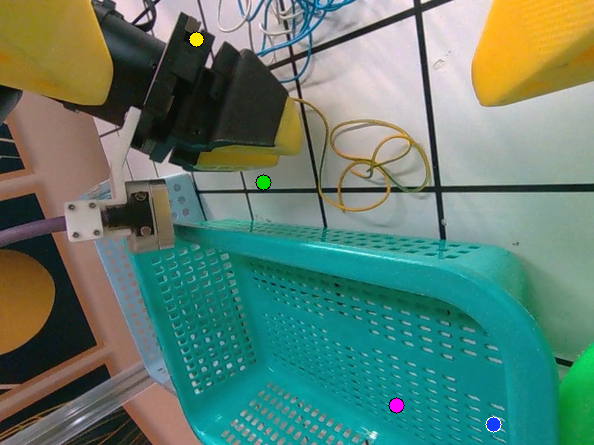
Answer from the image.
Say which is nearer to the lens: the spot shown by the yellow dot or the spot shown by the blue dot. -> the spot shown by the yellow dot
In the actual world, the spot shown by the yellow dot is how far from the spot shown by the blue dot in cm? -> ~30.5 centimeters
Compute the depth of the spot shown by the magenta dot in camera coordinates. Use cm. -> ~30.8 centimeters
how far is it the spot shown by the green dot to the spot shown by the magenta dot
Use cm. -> ~22.6 centimeters
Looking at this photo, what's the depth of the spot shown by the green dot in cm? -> ~34.1 centimeters
